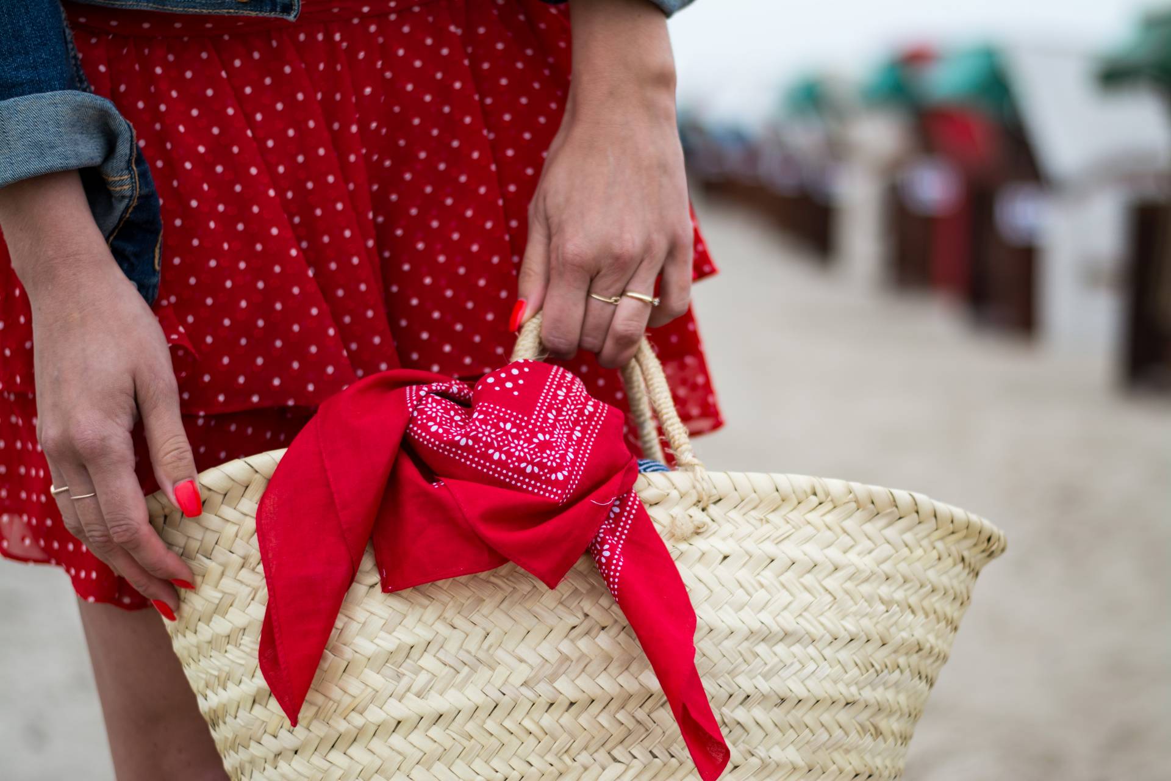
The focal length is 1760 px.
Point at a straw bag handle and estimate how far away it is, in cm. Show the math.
Location: (638, 396)
Edge pixels: (528, 321), (704, 471)
Size in pixels = √((704 − 528)² + (471 − 321)²) = 231 px
Physical size ≈ 11.0 cm
Depth = focal length × physical size ÷ size in pixels = 1760 × 11.0 ÷ 231 = 83.8 cm
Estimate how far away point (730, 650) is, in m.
0.777
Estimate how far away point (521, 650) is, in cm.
76.1
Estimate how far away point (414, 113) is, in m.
0.853
